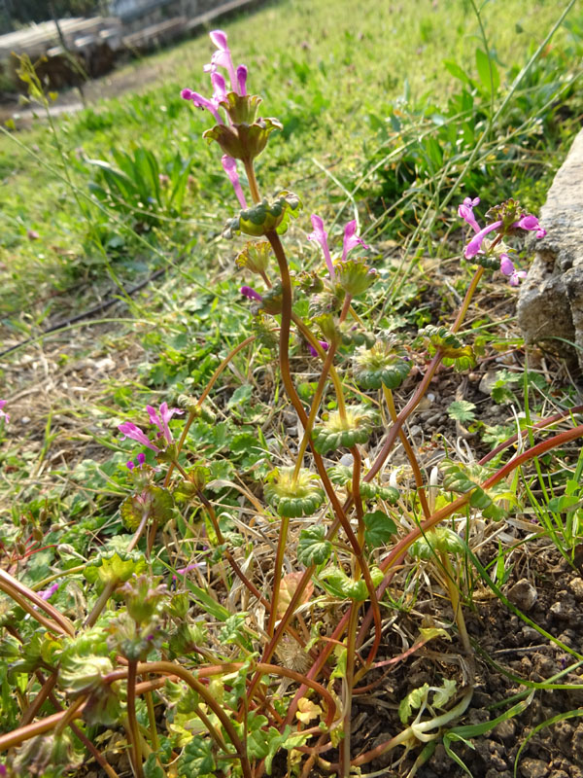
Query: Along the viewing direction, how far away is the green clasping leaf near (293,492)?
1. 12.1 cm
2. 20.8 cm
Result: 2. 20.8 cm
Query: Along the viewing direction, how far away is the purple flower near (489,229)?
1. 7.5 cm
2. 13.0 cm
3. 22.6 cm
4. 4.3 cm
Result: 3. 22.6 cm
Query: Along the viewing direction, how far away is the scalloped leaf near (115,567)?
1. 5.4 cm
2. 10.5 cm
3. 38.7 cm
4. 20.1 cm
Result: 4. 20.1 cm
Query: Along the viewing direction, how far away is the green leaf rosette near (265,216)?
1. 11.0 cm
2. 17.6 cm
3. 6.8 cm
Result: 2. 17.6 cm
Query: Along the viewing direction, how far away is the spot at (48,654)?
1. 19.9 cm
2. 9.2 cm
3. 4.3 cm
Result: 1. 19.9 cm
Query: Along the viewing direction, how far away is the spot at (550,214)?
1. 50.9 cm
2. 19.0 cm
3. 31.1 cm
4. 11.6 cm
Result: 3. 31.1 cm
